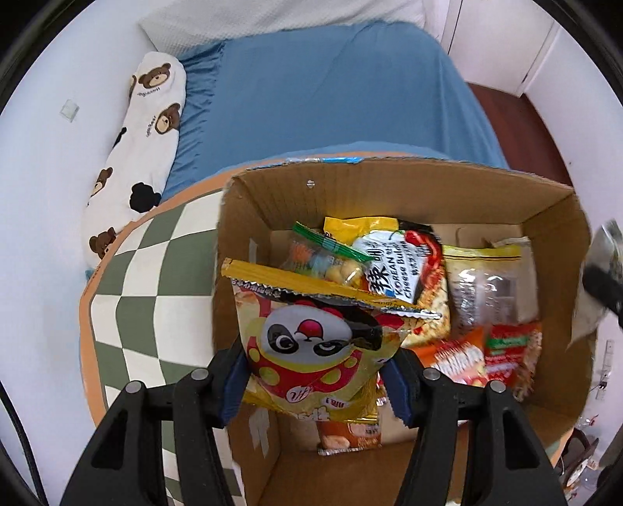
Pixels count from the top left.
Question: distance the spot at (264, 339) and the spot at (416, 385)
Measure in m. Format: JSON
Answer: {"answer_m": 0.057}

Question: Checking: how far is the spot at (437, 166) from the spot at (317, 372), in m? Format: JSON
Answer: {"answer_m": 0.144}

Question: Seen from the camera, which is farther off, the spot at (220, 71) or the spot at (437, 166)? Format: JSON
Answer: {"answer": "spot at (220, 71)"}

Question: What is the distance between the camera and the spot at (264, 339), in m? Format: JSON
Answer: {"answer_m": 0.082}

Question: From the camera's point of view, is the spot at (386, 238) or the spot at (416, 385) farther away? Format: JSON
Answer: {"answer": "spot at (386, 238)"}

